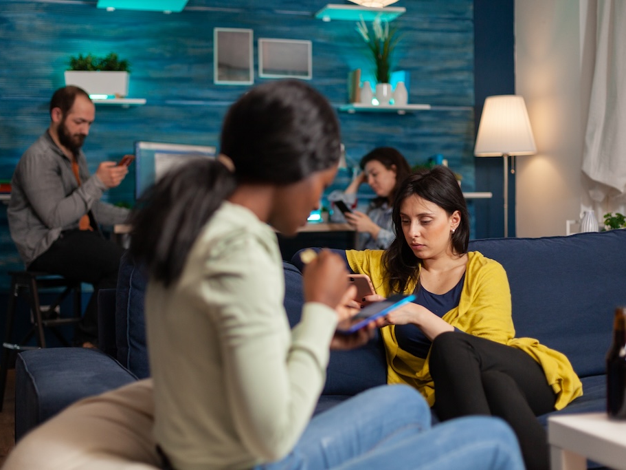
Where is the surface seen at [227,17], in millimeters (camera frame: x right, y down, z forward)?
(-534, -1350, 4720)

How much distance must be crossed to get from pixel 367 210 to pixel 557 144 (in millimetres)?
1314

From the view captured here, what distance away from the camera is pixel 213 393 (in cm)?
104

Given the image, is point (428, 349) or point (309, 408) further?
point (428, 349)

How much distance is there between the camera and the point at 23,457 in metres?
1.22

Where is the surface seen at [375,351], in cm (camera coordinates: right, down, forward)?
(19, 35, 230)

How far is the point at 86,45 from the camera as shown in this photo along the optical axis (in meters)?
4.52

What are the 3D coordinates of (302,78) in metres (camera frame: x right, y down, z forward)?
(-0.07, -1.00, 4.85)

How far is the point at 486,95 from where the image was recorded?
5234 millimetres

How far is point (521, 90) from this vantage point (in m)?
5.20

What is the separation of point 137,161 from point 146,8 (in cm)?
104

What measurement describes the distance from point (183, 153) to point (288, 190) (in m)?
3.19

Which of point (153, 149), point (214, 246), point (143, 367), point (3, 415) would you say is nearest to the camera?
point (214, 246)

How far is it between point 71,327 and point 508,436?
12.6ft

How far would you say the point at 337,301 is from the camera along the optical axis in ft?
3.81

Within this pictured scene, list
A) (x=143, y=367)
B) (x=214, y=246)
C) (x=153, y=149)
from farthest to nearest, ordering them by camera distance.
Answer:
(x=153, y=149), (x=143, y=367), (x=214, y=246)

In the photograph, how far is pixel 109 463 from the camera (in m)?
1.17

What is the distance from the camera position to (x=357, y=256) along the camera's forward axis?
94.8 inches

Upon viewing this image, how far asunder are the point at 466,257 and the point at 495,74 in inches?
124

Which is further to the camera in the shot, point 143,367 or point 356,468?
point 143,367

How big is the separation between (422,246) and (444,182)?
0.71 feet

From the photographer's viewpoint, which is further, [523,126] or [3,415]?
[523,126]

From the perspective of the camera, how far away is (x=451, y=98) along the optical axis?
514cm
